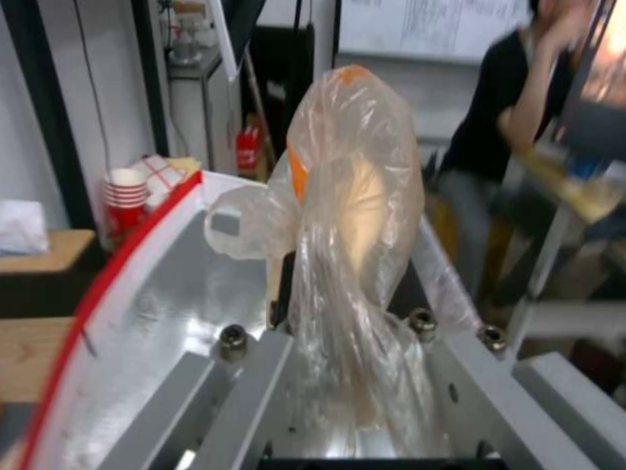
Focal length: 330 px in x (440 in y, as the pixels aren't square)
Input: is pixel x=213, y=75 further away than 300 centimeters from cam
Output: No.
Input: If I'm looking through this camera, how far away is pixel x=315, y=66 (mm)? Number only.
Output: 2291
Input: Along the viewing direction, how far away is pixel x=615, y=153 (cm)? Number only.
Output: 90.8
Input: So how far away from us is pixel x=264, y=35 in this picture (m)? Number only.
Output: 2.359
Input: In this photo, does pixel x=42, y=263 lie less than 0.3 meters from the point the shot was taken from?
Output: No.
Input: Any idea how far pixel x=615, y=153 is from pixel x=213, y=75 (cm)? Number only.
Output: 163.5
